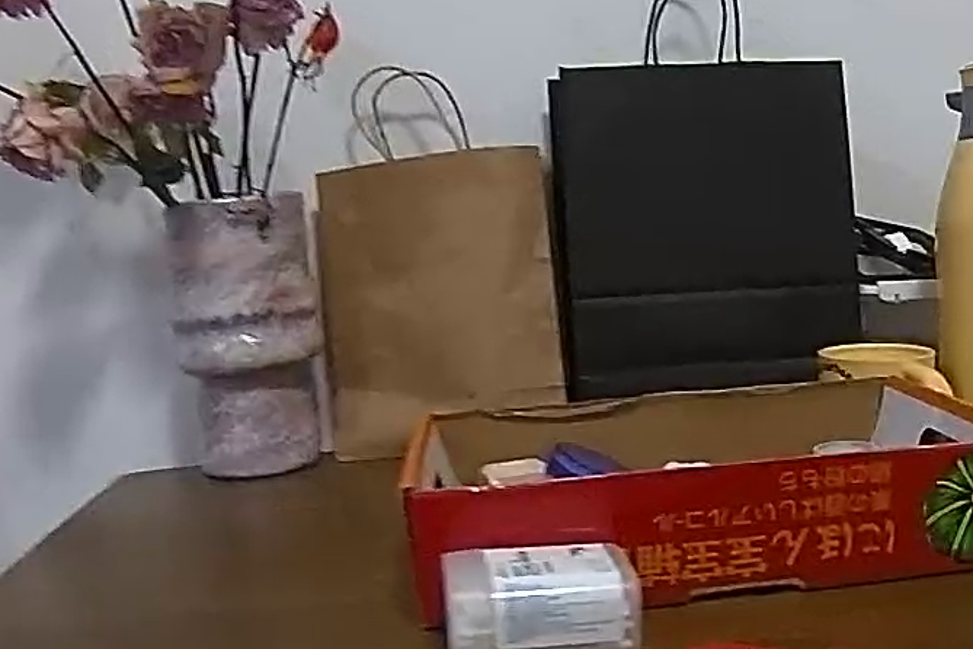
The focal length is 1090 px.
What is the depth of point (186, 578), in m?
0.633
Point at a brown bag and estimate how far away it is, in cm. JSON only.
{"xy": [437, 264], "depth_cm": 92.5}
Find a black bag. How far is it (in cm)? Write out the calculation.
Pixel: (703, 185)
Edge pixels: (553, 189), (849, 164)
Size in pixels = sqrt((849 - 553)**2 + (189 - 164)**2) = 297 px
True size ~ 25.7 cm
Depth = focal length * true size / size in pixels = 1090 * 25.7 / 297 = 94.3 cm
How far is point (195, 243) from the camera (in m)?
0.837
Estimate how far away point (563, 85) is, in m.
0.871
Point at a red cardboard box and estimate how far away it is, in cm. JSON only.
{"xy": [946, 494], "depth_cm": 53.3}
